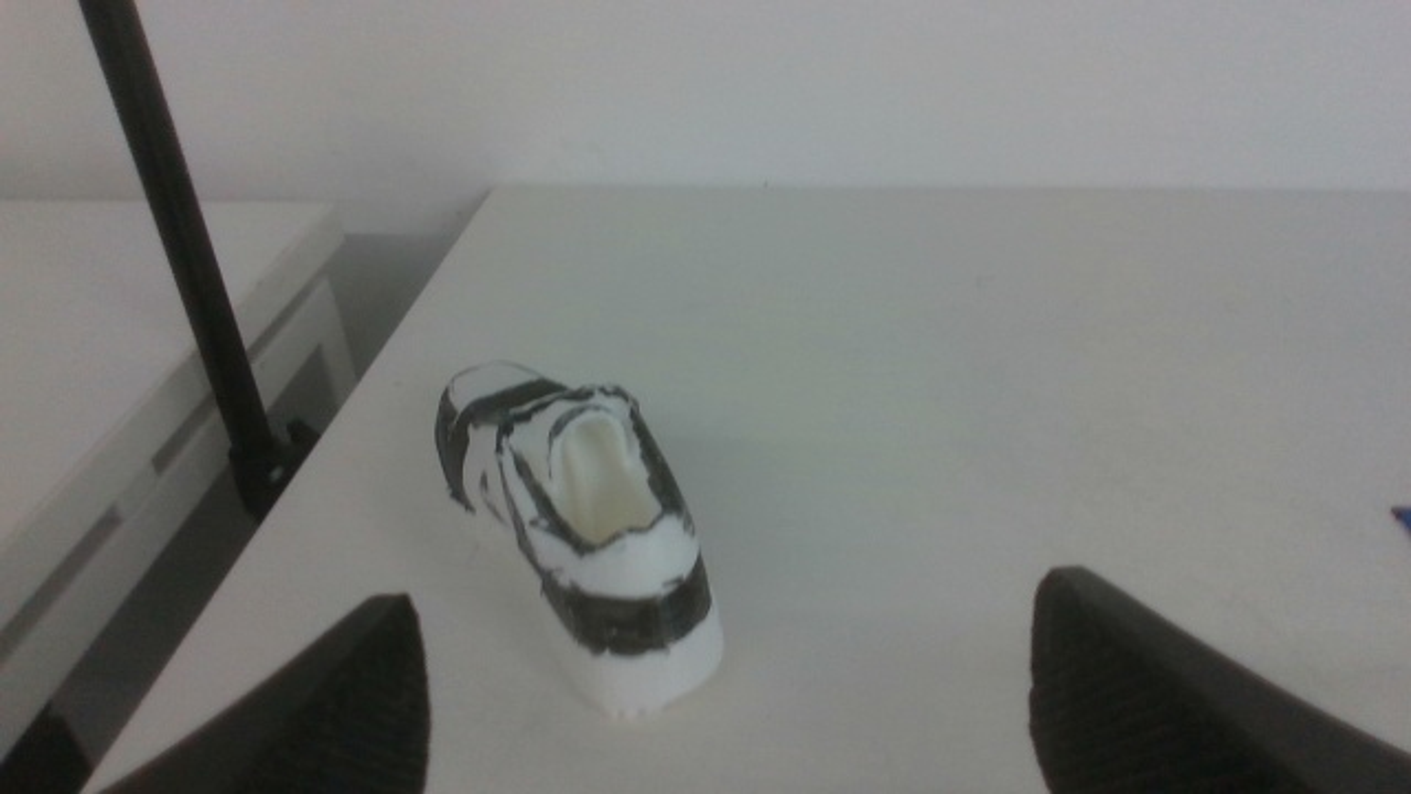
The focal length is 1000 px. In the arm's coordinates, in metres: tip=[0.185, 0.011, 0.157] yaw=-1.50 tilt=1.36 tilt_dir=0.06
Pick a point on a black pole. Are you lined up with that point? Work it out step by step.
Black pole: at (190, 263)
Spot straight below the gripper: below the picture
Gap right in the picture ≈ -0.221 m
Gap up in the picture ≈ 0.309 m
Picture right, in the arm's axes = (cos(yaw), sin(yaw)) = (cos(-1.50), sin(-1.50)) = (0.071, -0.997)
Picture up, in the arm's axes = (-sin(yaw), cos(yaw)) = (0.997, 0.071)
Move = gap right × picture right + gap up × picture up = -0.221 × (0.071, -0.997) + 0.309 × (0.997, 0.071) = (0.292, 0.242) m
New position = tip + move = (0.185, 0.011) + (0.292, 0.242) = (0.477, 0.253) m
Length of the move = √(0.292² + 0.242²) = 0.379 m
Lined up (within 0.02 m)? 0.379 ≥ 0.02, so no
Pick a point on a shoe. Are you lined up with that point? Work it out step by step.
Shoe: at (578, 530)
Spot straight below the gripper: below the picture
Gap right in the picture ≈ -0.038 m
Gap up in the picture ≈ 0.137 m
Picture right, in the arm's axes = (cos(yaw), sin(yaw)) = (cos(-1.50), sin(-1.50)) = (0.071, -0.997)
Picture up, in the arm's axes = (-sin(yaw), cos(yaw)) = (0.997, 0.071)
Move = gap right × picture right + gap up × picture up = -0.038 × (0.071, -0.997) + 0.137 × (0.997, 0.071) = (0.134, 0.048) m
New position = tip + move = (0.185, 0.011) + (0.134, 0.048) = (0.319, 0.059) m
Length of the move = √(0.134² + 0.048²) = 0.142 m
Lined up (within 0.02 m)? 0.142 ≥ 0.02, so no
